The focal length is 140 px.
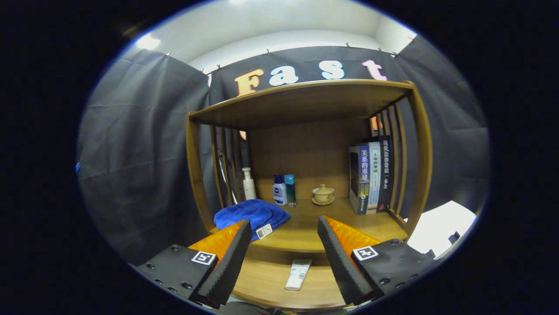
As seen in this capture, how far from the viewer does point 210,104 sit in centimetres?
133.2

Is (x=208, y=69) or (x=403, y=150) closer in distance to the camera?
(x=403, y=150)

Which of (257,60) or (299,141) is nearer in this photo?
(299,141)

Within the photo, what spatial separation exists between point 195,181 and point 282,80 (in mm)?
1157

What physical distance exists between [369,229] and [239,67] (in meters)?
1.87

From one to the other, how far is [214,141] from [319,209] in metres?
0.49

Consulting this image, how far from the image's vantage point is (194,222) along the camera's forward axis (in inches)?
36.15

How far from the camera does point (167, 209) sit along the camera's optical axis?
2.311 ft

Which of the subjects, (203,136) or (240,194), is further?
(203,136)

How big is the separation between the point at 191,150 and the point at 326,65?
1290 millimetres

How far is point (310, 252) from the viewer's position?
0.27 meters

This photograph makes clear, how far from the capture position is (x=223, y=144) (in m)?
0.49

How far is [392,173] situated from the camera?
0.35 meters

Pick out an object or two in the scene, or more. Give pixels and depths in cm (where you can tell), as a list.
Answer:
- pulled-out wooden drawer (270, 280)
- saucer (323, 202): 54.3 cm
- white bottle (249, 183): 59.4 cm
- shelf (301, 103): 34.9 cm
- folded blue towel (251, 214): 37.7 cm
- blue-capped bottle (279, 190): 59.5 cm

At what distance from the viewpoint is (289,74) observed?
1033 mm

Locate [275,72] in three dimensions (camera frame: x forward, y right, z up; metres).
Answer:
(1.070, -0.068, 0.957)

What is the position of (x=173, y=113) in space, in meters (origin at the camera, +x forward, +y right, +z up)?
(0.857, -0.911, 0.474)

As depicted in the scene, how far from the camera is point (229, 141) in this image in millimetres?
538
